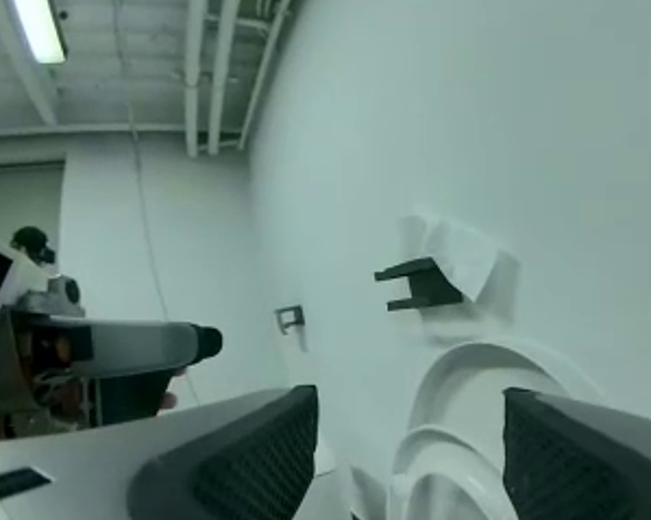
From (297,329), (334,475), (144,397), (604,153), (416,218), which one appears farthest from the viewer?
(297,329)

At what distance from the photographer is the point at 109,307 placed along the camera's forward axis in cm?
237.8

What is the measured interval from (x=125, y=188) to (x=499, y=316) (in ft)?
9.717

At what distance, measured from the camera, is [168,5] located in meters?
1.686

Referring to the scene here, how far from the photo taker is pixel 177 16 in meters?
1.778

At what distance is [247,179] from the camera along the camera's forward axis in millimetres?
2935

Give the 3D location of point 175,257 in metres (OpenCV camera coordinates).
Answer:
(-1.193, -0.001, 2.611)

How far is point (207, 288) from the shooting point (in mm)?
2628

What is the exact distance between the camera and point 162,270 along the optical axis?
2564mm

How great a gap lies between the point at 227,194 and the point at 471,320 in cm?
262.6

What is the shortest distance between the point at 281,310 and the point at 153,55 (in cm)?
199.4

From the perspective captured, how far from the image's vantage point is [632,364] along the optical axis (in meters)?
0.297

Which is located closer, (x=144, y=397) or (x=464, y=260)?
(x=144, y=397)

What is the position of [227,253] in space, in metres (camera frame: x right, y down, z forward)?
(-0.803, -0.046, 2.734)

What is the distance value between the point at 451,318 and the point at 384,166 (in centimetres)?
42.9

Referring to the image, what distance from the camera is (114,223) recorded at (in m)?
2.526

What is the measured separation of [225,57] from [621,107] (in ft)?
6.837

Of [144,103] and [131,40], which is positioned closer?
[131,40]

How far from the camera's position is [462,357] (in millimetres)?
382

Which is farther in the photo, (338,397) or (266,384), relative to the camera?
(266,384)

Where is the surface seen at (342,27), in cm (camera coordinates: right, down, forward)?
(2.6, -81.7, 99.5)

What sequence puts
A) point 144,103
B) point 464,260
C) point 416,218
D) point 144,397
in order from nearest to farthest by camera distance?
point 144,397, point 464,260, point 416,218, point 144,103

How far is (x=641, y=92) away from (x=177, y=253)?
2.850m
